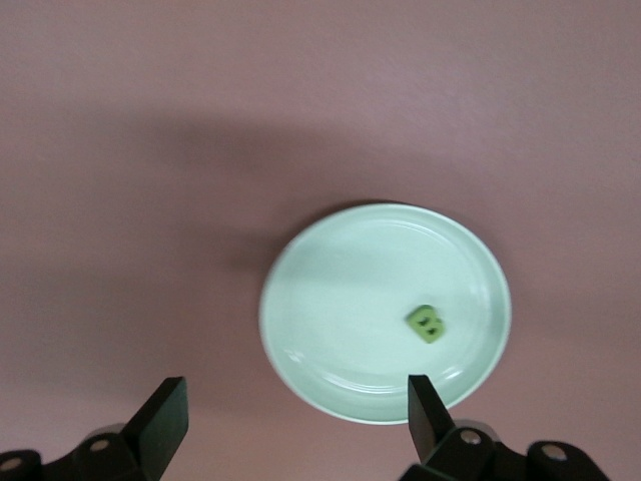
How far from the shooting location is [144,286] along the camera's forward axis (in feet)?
1.107

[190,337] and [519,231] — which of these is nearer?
[519,231]

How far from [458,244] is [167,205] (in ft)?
0.768

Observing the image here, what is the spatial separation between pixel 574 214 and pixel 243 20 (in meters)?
0.288

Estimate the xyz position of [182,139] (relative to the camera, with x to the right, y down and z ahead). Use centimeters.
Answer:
(-10.8, -7.9, 29.8)

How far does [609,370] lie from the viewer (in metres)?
0.340

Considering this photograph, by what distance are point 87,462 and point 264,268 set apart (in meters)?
0.233

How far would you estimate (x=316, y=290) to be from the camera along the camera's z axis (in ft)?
1.075

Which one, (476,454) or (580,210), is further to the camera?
(580,210)

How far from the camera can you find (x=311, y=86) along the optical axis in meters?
0.282

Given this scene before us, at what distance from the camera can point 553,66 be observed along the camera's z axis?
0.270 metres

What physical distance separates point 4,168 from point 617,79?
0.471 meters

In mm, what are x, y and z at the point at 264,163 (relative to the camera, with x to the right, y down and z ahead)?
(-45, -61, 301)

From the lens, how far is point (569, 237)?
30.6 cm

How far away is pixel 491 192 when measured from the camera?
299mm

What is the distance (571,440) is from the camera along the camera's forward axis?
0.364 m

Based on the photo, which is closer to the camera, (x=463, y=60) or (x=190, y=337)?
(x=463, y=60)

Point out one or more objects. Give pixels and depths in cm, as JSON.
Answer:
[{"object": "plate", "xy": [331, 301], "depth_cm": 33.0}]
